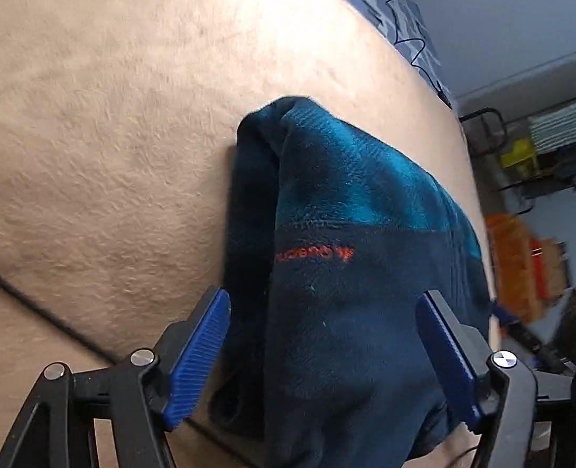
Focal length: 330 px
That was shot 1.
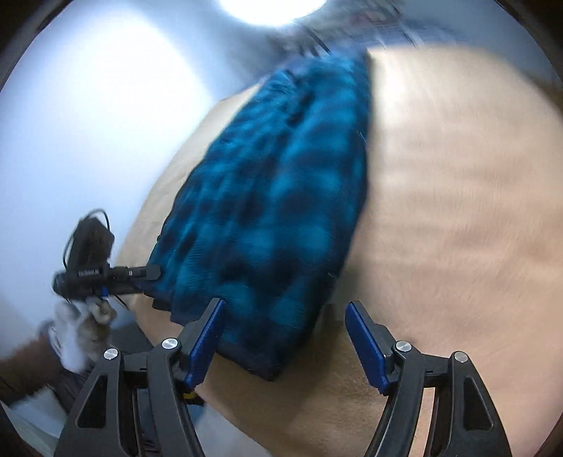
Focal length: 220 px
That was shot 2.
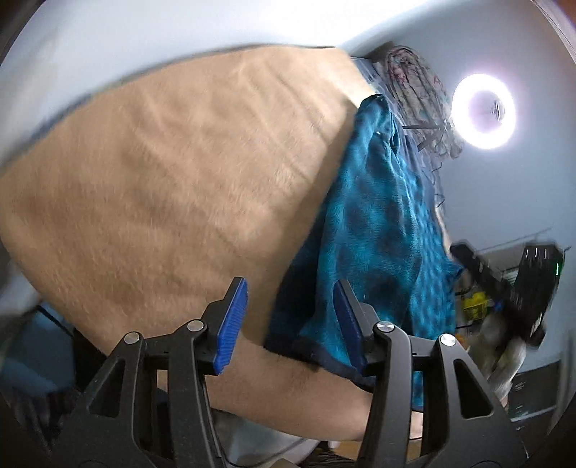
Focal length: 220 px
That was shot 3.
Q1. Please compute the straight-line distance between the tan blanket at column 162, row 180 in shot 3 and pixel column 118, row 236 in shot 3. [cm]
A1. About 4.7 cm.

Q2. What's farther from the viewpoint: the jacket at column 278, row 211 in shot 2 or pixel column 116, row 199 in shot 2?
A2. Pixel column 116, row 199 in shot 2.

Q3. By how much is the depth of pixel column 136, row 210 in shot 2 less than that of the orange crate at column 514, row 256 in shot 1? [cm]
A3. 117.9 cm.

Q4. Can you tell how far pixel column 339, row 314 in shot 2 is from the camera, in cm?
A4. About 16.9 cm.

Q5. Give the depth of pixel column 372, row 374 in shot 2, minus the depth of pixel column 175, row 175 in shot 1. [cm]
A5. -9.8 cm.

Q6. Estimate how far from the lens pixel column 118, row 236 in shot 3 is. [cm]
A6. About 10.3 cm.

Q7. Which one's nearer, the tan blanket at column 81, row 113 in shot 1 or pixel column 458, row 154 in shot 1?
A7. The tan blanket at column 81, row 113 in shot 1.

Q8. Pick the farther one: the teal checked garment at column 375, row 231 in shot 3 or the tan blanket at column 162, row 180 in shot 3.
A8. The teal checked garment.

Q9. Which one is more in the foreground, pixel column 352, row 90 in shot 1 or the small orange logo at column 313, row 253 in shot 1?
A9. The small orange logo at column 313, row 253 in shot 1.

